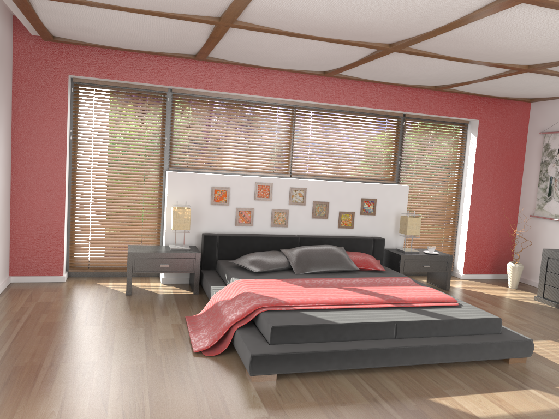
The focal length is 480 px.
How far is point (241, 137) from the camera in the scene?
18.2 feet

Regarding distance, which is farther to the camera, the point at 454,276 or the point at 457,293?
the point at 454,276

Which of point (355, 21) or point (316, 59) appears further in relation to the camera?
point (316, 59)

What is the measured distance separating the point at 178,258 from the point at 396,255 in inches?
98.4

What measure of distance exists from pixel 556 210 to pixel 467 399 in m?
3.95

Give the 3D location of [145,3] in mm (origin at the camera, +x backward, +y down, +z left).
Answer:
(-3128, -1335, 866)

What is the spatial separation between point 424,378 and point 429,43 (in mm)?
2482

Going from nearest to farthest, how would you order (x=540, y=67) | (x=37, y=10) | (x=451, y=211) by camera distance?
(x=37, y=10), (x=540, y=67), (x=451, y=211)

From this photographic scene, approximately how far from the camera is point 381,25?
3213 millimetres

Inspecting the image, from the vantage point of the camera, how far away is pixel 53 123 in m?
4.82

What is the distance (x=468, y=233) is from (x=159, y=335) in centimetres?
441

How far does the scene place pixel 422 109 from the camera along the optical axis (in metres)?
6.01

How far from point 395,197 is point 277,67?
215 cm

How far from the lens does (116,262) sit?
530 centimetres

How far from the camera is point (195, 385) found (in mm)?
2919

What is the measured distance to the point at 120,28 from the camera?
3.77 meters

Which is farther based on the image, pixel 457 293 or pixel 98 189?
pixel 457 293

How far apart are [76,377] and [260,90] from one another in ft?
11.6

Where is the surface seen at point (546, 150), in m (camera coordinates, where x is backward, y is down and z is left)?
(-6.19, -0.76, -3.41)

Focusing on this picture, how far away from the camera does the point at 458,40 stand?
3.54m

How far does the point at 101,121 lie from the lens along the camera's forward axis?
5109mm

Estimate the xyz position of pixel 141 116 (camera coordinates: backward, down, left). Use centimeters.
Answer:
(-528, -101, 150)

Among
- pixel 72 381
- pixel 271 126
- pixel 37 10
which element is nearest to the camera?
pixel 72 381
